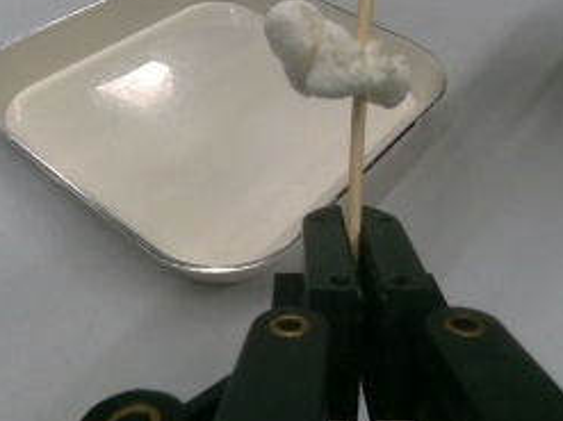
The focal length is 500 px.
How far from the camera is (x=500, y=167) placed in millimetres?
199

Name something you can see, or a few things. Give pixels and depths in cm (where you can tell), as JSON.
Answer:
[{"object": "tray", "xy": [39, 48], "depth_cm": 21.1}, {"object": "thin wooden skewer", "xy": [358, 139]}]

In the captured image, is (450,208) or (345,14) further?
(345,14)

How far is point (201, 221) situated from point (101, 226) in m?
0.034

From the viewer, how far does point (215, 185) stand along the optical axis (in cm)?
18.4

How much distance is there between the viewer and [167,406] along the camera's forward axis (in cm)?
6.0

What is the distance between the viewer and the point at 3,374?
137mm

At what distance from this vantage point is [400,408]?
0.076m

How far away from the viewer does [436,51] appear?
0.825 feet

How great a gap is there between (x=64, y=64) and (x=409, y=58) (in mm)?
152

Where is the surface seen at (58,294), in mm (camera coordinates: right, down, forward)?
(-69, 26, 154)

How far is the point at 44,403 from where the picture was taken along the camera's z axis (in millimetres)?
133

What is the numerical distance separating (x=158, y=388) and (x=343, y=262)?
80 millimetres

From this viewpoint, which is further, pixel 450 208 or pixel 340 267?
pixel 450 208

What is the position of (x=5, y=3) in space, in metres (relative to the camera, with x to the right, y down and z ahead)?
(-0.141, -0.107, 0.258)

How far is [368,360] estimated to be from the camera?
8.2 centimetres

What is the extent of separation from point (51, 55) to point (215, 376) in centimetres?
15.8

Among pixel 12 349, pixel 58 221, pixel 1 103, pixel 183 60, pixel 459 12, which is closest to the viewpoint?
pixel 12 349
